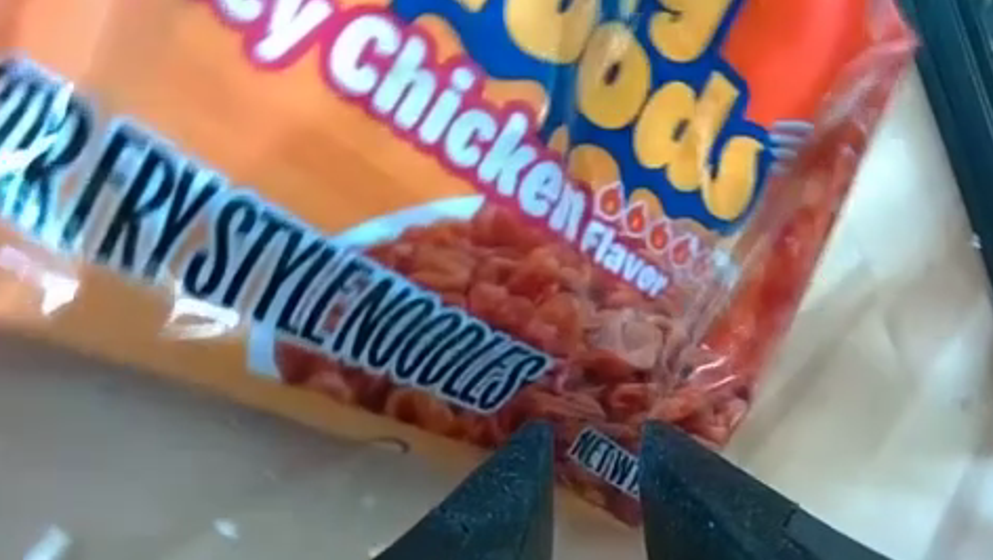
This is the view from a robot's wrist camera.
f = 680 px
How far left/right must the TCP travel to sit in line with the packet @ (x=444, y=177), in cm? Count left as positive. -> 2
